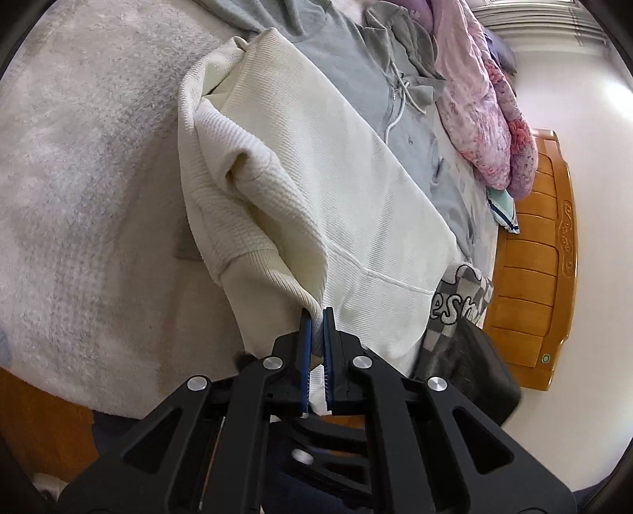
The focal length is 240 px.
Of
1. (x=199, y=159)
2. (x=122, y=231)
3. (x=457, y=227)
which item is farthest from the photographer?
(x=457, y=227)

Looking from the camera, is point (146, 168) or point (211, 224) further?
point (146, 168)

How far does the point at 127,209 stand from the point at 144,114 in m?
0.085

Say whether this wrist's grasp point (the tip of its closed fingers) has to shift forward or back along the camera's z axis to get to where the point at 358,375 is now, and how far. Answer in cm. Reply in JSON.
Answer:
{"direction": "back", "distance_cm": 5.5}

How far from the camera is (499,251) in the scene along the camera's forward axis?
3.619 ft

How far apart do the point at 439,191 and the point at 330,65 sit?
0.379 metres

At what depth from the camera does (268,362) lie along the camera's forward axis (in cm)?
8.0

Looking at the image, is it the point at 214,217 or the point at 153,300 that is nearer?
the point at 214,217

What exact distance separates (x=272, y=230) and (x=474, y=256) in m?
0.952

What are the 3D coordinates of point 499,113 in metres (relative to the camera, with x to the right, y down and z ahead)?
(0.675, -0.523, 0.573)

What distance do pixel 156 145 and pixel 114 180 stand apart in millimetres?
47

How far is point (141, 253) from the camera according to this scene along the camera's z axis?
161 millimetres

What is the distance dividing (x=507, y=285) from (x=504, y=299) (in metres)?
0.080

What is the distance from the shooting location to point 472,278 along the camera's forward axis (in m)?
0.472

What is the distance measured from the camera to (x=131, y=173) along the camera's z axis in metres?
0.147

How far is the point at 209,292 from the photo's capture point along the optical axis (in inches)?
7.79

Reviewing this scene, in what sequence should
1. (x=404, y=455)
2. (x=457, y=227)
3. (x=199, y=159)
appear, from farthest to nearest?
(x=457, y=227) > (x=199, y=159) > (x=404, y=455)

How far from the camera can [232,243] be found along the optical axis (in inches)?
4.72

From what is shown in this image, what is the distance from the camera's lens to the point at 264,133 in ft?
0.494

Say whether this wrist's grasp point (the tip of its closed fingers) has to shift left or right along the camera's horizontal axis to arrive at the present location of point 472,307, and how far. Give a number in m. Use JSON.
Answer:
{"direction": "right", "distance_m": 0.360}

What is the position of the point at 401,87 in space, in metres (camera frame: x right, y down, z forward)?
(0.167, -0.327, 0.365)

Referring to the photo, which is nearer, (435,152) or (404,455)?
(404,455)

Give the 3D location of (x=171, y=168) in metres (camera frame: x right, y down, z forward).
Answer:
(-0.120, -0.073, 0.165)

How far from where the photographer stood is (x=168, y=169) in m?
0.164

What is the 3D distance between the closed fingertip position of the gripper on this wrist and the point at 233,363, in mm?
140

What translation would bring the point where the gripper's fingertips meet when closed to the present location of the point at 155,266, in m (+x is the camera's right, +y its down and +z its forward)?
(-0.132, -0.026, 0.037)

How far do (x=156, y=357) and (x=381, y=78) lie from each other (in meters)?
0.497
